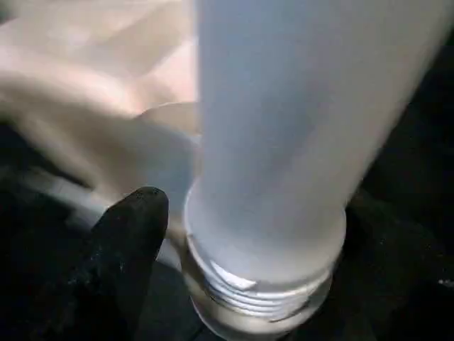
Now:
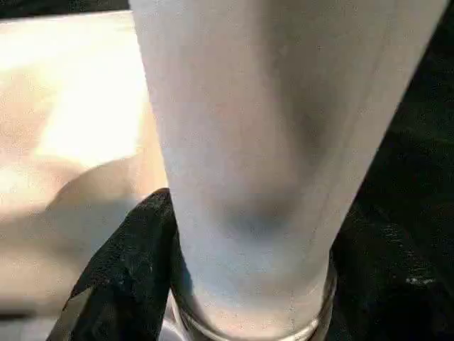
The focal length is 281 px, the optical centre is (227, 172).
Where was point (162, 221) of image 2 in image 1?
on the gripper
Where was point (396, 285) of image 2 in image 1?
on the gripper
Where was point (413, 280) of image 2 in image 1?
on the gripper
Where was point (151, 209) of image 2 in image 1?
on the gripper
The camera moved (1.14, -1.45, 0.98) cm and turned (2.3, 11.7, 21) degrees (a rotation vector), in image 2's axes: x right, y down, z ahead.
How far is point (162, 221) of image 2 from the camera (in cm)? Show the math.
Match in image 1: it moves with the camera, so can't triangulate
Estimated depth ≈ 8.2 cm
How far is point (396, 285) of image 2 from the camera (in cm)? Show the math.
Match in image 1: it moves with the camera, so can't triangulate
Estimated depth ≈ 6.2 cm
